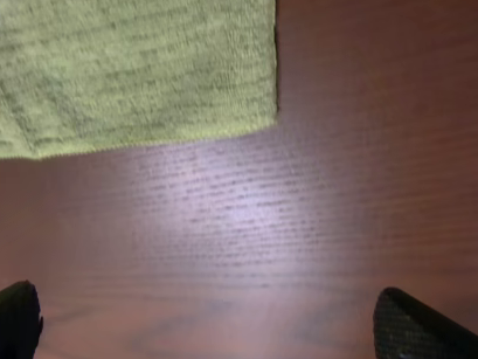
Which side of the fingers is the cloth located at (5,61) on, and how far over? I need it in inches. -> That's 4.2in to the left.
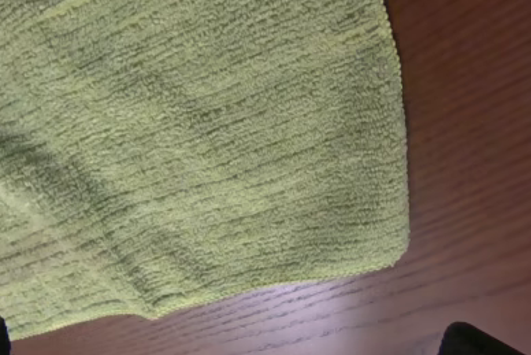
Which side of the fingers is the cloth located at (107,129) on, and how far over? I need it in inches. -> That's 2.0in to the left.
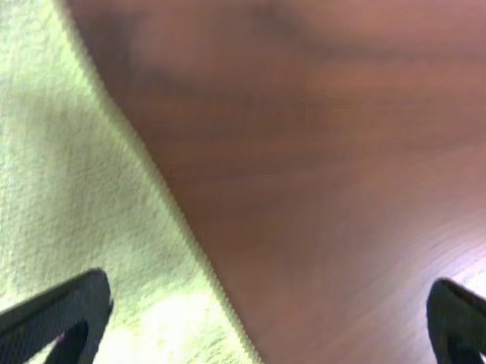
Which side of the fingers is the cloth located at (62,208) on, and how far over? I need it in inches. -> That's 2.9in to the left.
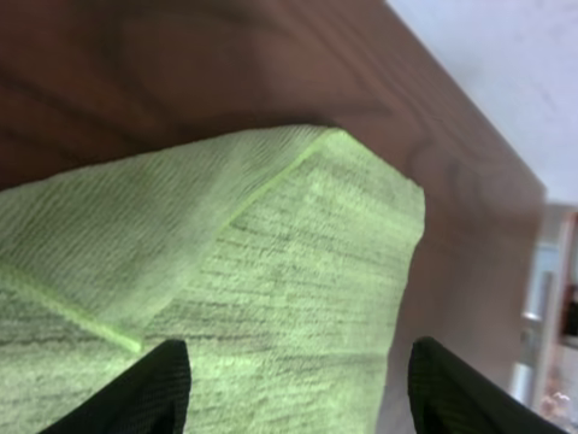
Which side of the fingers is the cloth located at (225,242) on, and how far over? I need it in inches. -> That's 1.2in to the left.
